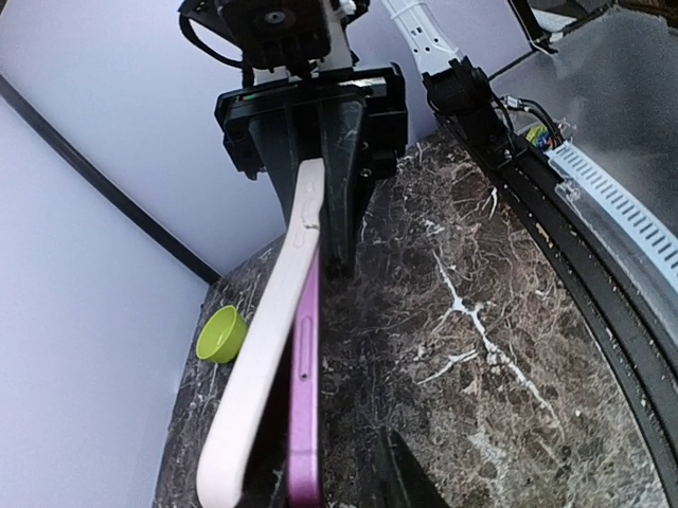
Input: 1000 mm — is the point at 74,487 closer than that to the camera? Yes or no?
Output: yes
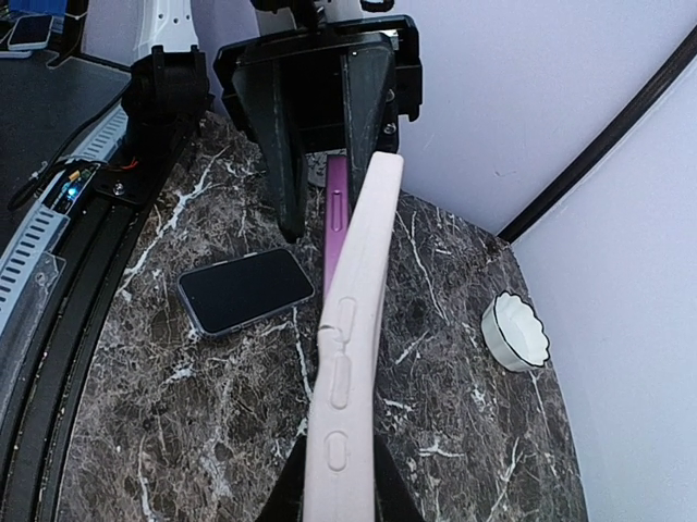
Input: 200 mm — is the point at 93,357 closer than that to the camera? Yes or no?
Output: no
